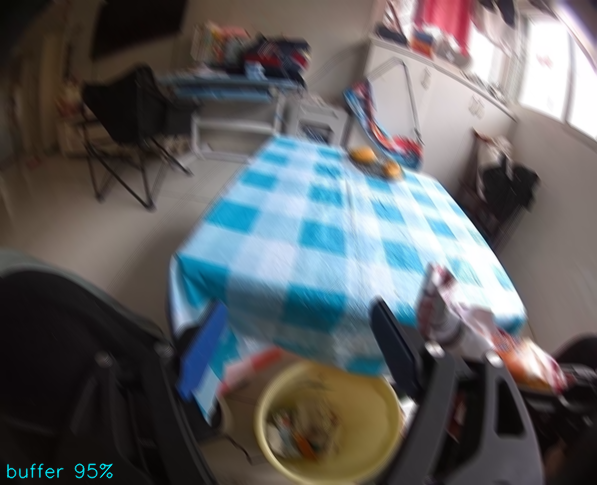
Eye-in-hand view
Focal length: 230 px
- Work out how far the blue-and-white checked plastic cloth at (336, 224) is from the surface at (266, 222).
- 92 millimetres
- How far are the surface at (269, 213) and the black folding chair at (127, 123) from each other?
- 904 millimetres
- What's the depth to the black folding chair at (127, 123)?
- 671 millimetres
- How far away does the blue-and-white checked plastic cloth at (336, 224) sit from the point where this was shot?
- 298 millimetres
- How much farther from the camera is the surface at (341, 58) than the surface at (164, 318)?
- 561 millimetres
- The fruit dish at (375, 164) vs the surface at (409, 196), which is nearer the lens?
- the surface at (409, 196)
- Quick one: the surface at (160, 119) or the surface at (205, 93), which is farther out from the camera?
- the surface at (205, 93)
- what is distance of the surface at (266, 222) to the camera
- 272 millimetres
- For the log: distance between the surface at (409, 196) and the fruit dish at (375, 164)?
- 154 millimetres
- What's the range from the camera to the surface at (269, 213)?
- 288 millimetres
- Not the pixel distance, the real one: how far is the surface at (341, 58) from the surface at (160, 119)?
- 1168 millimetres
